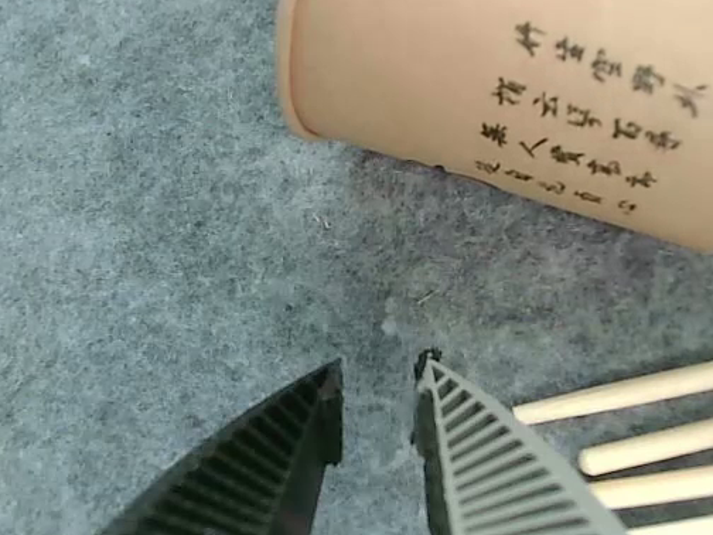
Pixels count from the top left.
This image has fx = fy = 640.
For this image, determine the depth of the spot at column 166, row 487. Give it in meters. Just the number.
0.091
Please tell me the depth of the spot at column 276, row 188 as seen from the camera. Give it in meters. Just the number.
0.176
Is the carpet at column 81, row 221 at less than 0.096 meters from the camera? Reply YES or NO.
NO
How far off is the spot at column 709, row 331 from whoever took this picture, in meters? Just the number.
0.139
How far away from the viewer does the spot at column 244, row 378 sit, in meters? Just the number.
0.167
